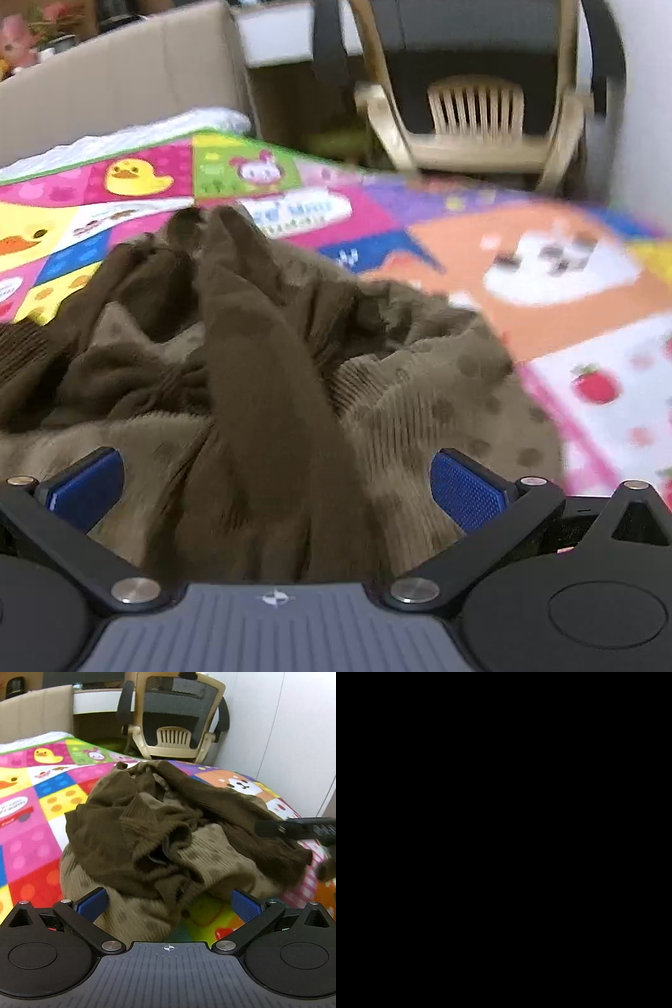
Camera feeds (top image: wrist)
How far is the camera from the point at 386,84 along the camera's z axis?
32.45 inches

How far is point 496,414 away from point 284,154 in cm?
76.5

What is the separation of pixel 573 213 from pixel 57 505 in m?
0.477

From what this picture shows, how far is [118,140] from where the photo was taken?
1.079 meters

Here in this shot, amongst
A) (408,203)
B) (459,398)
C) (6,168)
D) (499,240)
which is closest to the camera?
(459,398)

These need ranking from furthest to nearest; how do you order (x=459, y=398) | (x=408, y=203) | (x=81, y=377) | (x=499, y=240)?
(x=408, y=203)
(x=499, y=240)
(x=81, y=377)
(x=459, y=398)

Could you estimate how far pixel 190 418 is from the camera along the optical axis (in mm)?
204

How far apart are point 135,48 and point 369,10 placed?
2.532ft

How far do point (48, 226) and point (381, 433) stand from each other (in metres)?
0.661

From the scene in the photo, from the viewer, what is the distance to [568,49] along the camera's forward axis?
67.1cm

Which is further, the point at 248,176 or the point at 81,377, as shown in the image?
the point at 248,176

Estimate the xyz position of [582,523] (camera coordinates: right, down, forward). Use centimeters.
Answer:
(5.0, 3.6, 7.9)

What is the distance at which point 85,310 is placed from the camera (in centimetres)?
28.2

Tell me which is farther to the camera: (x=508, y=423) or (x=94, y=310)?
(x=94, y=310)

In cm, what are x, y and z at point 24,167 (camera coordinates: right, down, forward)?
(-96.1, -54.1, 117.4)

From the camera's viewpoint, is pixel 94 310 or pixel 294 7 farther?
pixel 294 7

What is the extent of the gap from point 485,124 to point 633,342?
67.1 cm

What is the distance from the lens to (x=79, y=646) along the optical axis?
40 millimetres

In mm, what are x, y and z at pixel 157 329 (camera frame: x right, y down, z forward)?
(-112, -4, 284)

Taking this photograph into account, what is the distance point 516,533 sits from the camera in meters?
0.071

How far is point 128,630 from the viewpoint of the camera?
45 mm

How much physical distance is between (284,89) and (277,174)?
27.86 inches

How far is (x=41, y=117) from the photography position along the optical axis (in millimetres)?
1253
